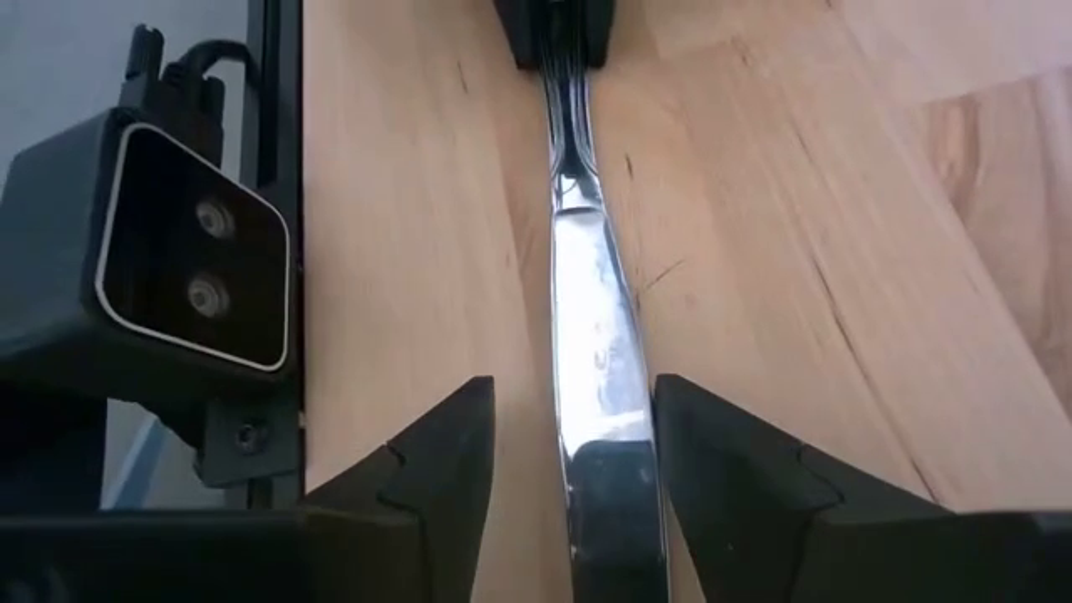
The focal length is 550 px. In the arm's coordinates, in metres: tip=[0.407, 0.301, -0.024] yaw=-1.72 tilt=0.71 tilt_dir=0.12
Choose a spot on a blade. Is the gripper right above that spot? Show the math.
Blade: pixel (597, 335)
Going straight down, the gripper lands at: (583, 396)
Gap right in the image ~ 0.003 m
Gap up in the image ~ 0.012 m
Image right, in the arm's axes = (cos(yaw), sin(yaw)) = (cos(-1.72), sin(-1.72)) = (-0.149, -0.989)
Image up, in the arm's axes = (-sin(yaw), cos(yaw)) = (0.989, -0.149)
Move = gap right * image right + gap up * image up = 0.003 * (-0.149, -0.989) + 0.012 * (0.989, -0.149) = (0.011, -0.005) m
New position = tip + move = (0.407, 0.301) + (0.011, -0.005) = (0.418, 0.296) m
Length of the move = sqrt(0.011**2 + (-0.005)**2) = 0.012 m
Lined up (within 0.02 m)? 0.012 < 0.02, so yes
